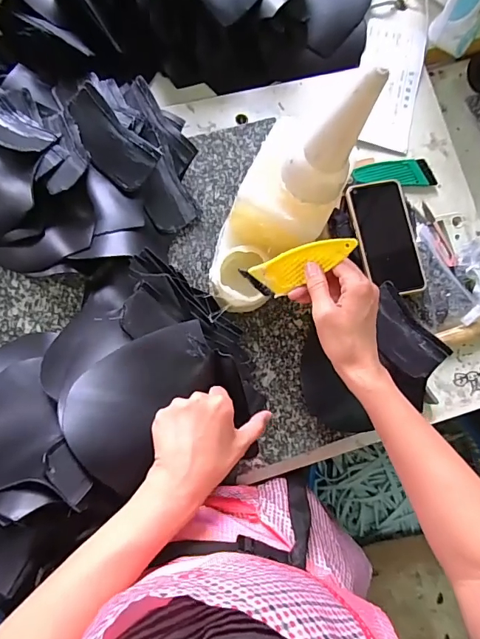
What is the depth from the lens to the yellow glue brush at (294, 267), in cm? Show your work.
Opposite edges: (260, 284), (357, 240)
Actual size parallel to the image plane ≈ 11.2 cm
Size in pixels = √((357 - 260)² + (284 - 240)²) = 107 px
Focal length ≈ 430 px
Distance from the camera = focal length · actual size / size in pixels = 430 · 11.2 / 107 = 45.0 cm
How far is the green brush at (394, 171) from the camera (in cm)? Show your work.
Opposite edges: (351, 172), (432, 172)
Actual size parallel to the image plane ≈ 11.7 cm
Size in pixels = 432 - 351 = 81 px
Distance from the camera = focal length · actual size / size in pixels = 430 · 11.7 / 81 = 62.1 cm
